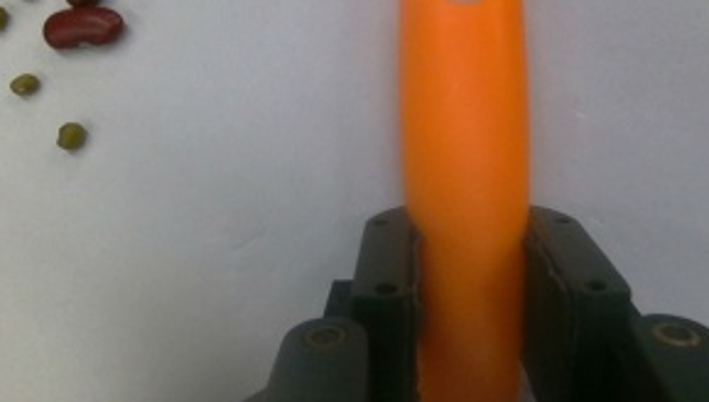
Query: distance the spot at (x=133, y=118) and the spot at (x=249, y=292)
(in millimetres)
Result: It comes to 44 mm.
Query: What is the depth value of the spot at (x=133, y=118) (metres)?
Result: Roughly 0.119 m from the viewpoint.
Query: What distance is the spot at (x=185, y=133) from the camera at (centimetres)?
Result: Around 11.8 cm.
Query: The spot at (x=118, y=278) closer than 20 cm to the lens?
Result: yes
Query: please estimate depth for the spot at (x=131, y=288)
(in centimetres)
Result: It's roughly 11.5 cm from the lens.
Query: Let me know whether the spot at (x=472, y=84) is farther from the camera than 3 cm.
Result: yes
